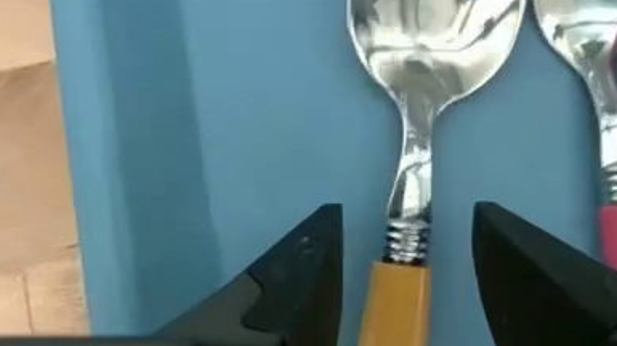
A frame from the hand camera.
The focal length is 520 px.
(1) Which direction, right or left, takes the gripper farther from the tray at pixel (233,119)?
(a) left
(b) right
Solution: b
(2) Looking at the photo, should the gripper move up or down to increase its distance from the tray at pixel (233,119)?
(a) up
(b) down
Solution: b
